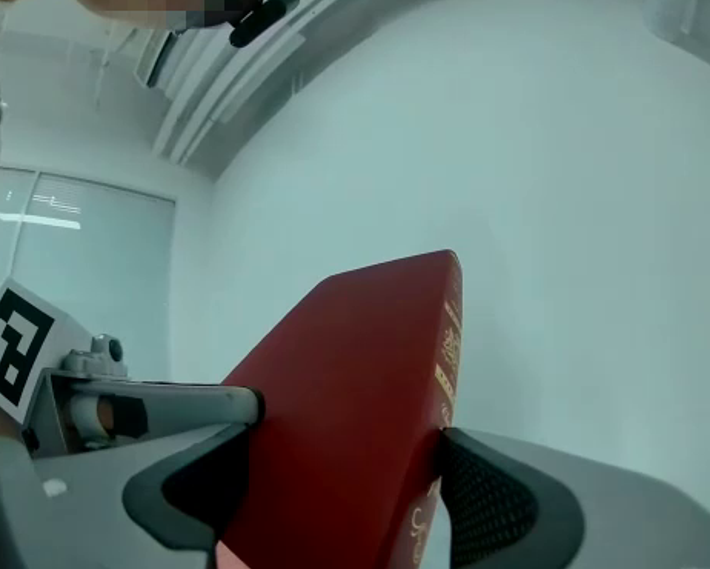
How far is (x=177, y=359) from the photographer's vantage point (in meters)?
1.299

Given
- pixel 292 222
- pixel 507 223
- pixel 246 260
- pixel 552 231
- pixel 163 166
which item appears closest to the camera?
pixel 552 231

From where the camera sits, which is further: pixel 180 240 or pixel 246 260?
pixel 180 240

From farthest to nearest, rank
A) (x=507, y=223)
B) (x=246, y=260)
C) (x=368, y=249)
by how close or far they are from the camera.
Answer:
(x=246, y=260) > (x=368, y=249) > (x=507, y=223)

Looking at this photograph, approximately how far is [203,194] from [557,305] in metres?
2.231

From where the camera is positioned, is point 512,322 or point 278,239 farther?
point 278,239

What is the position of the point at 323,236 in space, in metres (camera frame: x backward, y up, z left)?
(-0.874, 0.185, 0.118)

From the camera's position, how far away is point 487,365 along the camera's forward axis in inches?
19.35

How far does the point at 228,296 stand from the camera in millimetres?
1301

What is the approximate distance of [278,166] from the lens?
1132mm

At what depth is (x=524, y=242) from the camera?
1.580 ft

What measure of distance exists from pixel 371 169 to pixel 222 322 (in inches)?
48.23

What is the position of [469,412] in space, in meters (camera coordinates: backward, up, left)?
(-0.494, -0.314, -0.294)

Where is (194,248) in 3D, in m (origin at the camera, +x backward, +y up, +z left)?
(-1.555, 0.307, 1.211)

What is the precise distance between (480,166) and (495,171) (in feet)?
0.143

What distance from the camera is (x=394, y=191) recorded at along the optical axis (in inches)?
28.06

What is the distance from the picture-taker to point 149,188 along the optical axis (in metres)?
1.310

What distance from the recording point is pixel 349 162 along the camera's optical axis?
84.1 cm

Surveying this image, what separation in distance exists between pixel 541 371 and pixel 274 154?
1.461 m

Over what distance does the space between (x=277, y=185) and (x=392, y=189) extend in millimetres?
674

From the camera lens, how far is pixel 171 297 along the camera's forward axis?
135.7 cm

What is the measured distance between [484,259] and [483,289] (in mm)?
76

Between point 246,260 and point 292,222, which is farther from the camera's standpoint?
point 246,260
